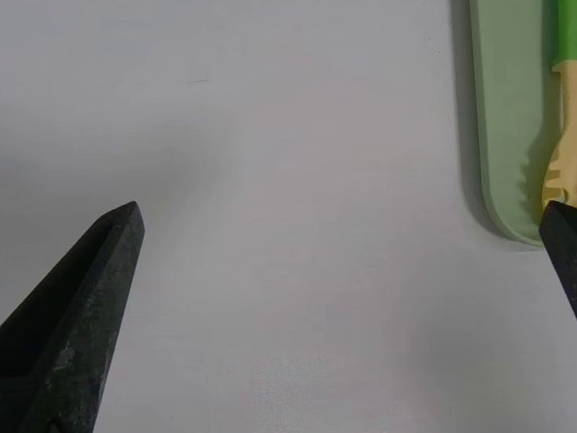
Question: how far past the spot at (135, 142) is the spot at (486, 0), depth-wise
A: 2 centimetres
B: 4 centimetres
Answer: B

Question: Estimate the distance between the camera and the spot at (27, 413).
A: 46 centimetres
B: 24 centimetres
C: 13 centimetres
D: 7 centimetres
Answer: D

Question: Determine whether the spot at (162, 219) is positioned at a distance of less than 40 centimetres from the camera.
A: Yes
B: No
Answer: A

